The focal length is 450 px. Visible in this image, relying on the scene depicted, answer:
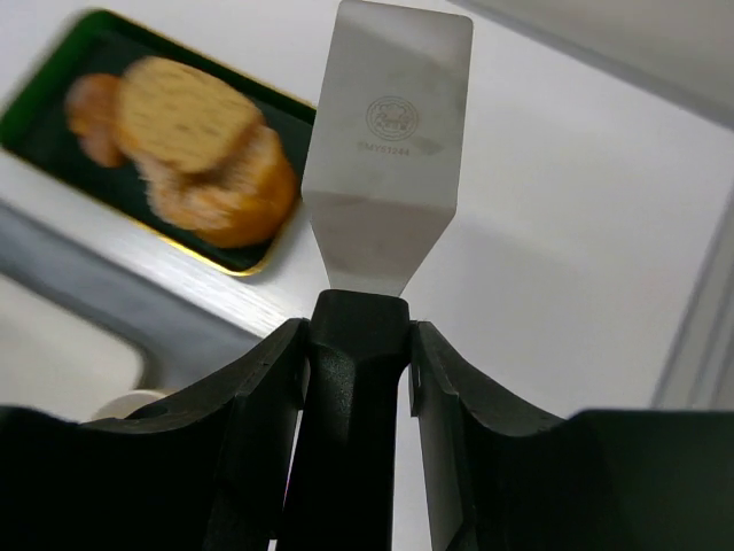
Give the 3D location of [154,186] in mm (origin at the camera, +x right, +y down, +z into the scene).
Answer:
(-176, -68, 354)

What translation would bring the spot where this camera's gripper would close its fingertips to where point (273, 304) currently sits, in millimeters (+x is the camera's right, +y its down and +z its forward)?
(-89, 11, 265)

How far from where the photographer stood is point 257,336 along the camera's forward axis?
399 millimetres

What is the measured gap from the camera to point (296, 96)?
0.442 metres

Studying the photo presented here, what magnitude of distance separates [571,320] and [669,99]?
10.38 inches

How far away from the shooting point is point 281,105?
45.0 centimetres

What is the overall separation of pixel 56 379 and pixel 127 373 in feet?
0.226

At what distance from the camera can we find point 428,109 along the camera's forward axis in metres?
0.188

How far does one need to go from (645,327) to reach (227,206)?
14.93 inches

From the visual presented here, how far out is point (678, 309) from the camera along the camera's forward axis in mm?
412

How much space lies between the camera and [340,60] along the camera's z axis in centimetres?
18.7

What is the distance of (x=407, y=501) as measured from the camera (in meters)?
0.377

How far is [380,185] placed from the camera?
7.15 inches

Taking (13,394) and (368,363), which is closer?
(368,363)

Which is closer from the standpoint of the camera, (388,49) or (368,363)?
(368,363)

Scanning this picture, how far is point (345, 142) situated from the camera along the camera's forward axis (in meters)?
0.183

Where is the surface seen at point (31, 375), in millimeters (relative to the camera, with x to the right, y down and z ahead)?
(-299, 90, 385)

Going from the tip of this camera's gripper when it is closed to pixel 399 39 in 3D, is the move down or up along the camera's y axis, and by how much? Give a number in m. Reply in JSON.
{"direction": "up", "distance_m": 0.119}

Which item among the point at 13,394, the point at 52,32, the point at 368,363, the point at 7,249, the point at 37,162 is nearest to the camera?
the point at 368,363

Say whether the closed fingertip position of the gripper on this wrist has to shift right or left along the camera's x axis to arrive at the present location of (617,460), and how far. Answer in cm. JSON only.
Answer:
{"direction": "right", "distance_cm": 2.3}

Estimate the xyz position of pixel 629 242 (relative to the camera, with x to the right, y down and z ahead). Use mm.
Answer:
(240, -28, 426)

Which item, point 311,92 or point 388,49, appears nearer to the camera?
point 388,49

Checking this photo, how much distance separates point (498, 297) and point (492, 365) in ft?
0.203

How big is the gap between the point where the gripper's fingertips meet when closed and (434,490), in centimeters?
6.7

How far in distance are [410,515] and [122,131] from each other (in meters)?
0.386

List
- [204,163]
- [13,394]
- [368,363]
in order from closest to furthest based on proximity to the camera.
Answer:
1. [368,363]
2. [204,163]
3. [13,394]

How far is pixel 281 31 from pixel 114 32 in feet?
0.586
